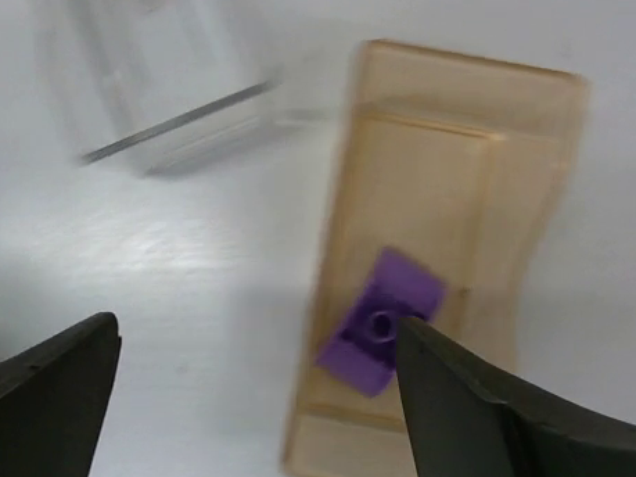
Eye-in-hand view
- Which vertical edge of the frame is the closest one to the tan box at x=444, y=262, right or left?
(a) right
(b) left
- (a)
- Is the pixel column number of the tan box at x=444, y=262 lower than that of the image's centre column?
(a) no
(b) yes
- (a)
